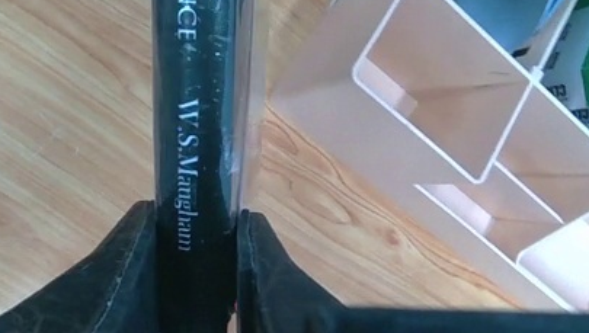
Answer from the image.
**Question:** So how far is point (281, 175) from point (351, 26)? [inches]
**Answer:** ~3.7 inches

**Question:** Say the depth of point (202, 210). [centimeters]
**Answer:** ~12.0 centimeters

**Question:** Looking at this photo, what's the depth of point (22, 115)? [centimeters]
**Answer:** ~28.9 centimeters

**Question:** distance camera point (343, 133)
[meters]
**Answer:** ~0.328 meters

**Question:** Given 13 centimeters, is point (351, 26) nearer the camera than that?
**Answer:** no

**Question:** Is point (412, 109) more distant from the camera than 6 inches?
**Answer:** yes

